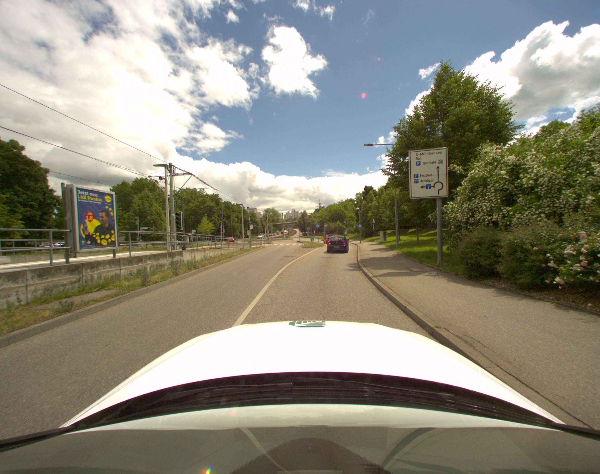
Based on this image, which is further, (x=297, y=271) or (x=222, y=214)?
(x=222, y=214)

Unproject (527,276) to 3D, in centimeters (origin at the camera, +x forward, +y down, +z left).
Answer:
(477, 85, -474)

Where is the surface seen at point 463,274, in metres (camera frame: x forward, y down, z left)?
(6.72, 1.15, -4.77)

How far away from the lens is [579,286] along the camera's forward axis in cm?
419

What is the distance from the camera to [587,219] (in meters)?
4.73

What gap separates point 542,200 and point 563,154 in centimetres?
183

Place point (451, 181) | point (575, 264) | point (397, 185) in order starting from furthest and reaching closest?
point (397, 185)
point (451, 181)
point (575, 264)

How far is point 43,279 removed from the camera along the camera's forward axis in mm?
5340

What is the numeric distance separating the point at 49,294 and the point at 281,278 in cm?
589

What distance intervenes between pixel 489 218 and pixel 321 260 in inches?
316

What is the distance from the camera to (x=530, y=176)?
235 inches

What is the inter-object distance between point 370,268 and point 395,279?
2314mm

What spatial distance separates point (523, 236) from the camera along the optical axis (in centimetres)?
501

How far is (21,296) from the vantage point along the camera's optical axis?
4928 millimetres

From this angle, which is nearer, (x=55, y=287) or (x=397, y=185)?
(x=55, y=287)

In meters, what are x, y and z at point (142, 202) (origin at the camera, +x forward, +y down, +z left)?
(34.36, -5.08, 24.77)

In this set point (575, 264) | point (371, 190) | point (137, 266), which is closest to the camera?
point (575, 264)

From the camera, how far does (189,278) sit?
8.37 meters

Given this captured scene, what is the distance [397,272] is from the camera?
7.90 metres

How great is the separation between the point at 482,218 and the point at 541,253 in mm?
2494

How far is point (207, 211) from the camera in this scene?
6305cm

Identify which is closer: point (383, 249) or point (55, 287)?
point (55, 287)

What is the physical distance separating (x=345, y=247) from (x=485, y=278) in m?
11.6
